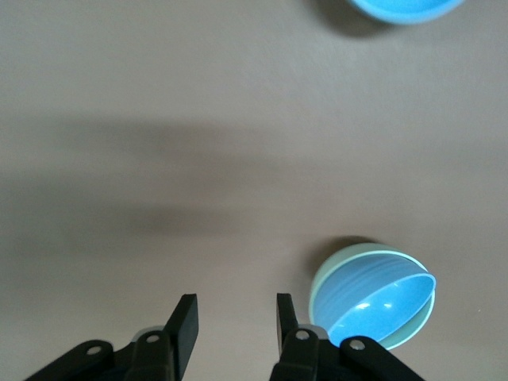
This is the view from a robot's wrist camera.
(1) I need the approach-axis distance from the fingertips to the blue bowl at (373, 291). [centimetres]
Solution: Approximately 10.4 centimetres
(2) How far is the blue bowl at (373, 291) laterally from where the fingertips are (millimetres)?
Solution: Right 114 millimetres
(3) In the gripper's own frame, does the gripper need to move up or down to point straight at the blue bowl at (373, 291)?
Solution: Down
